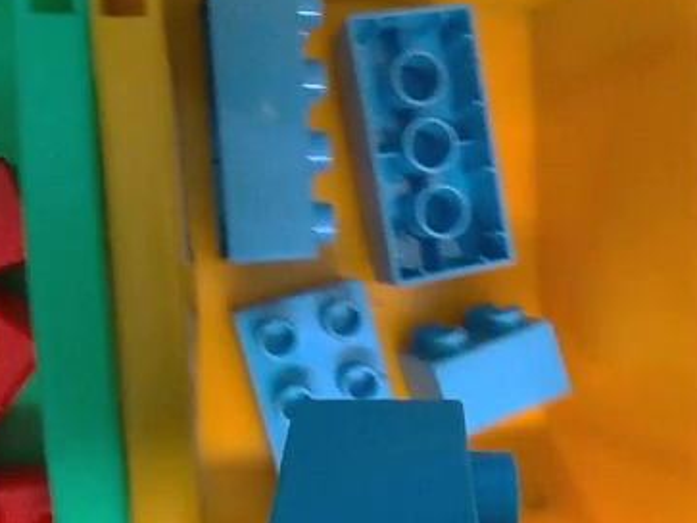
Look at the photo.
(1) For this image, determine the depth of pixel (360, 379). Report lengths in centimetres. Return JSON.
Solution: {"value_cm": 17.8}
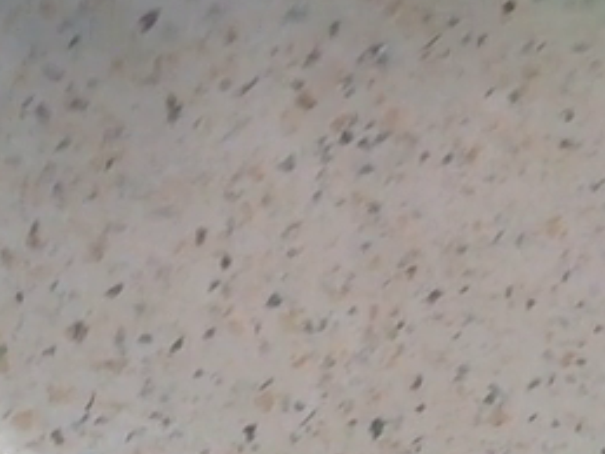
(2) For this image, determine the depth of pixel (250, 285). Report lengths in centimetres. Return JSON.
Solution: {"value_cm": 16.7}
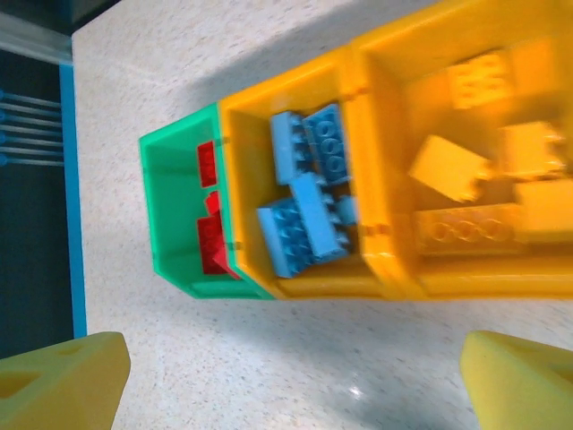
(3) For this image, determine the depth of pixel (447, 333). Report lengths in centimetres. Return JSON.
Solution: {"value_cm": 27.1}
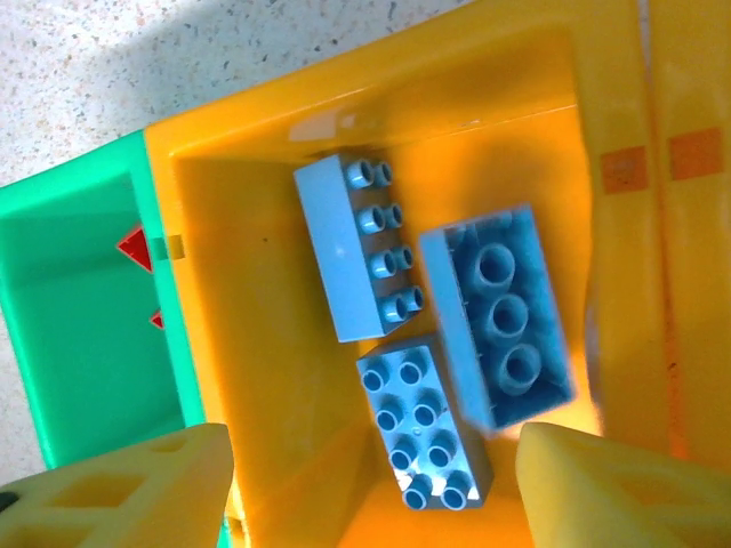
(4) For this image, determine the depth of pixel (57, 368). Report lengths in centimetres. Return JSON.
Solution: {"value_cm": 19.6}
